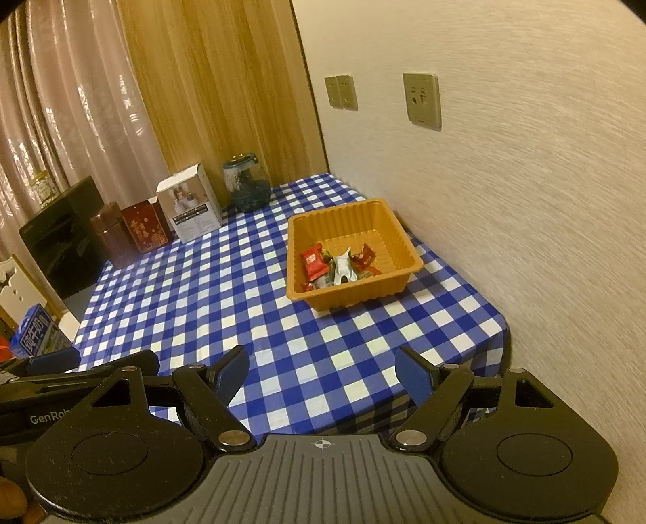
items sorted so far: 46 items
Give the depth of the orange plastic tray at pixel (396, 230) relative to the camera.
approximately 54 cm
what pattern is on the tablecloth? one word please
checked
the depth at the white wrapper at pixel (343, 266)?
approximately 53 cm
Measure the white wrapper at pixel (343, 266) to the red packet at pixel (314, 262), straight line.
approximately 5 cm
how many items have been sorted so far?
46 items
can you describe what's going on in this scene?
a gripper is reaching toward a table covered with a blue and white cloth, pushed up against a pale wall. an orange basket with some small wrapped items sits on it, and a few boxes and a glass jar stand toward the back. there's a wooden panel and a shiny curtain behind.
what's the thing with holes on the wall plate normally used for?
it's a wall socket, used for plugging in electrical devices.
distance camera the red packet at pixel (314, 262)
approximately 54 cm
